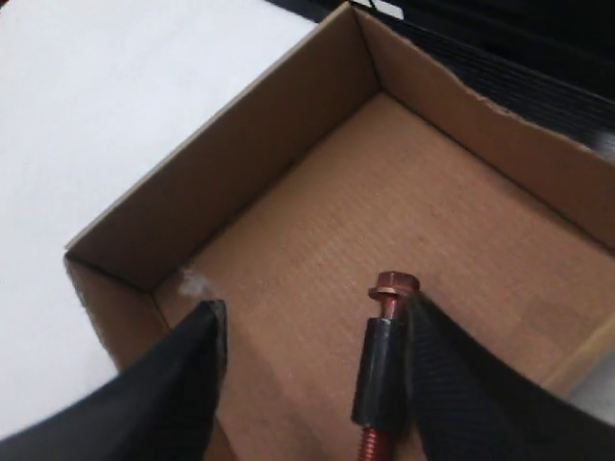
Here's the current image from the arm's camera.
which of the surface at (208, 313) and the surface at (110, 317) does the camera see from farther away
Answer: the surface at (110, 317)
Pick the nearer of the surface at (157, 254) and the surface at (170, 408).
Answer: the surface at (170, 408)
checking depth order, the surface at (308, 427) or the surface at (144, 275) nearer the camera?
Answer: the surface at (308, 427)
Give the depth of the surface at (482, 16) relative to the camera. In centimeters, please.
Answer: about 23.6 cm
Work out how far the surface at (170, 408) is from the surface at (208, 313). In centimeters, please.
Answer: about 3.1 cm
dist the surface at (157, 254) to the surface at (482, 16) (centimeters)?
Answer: about 19.5 cm
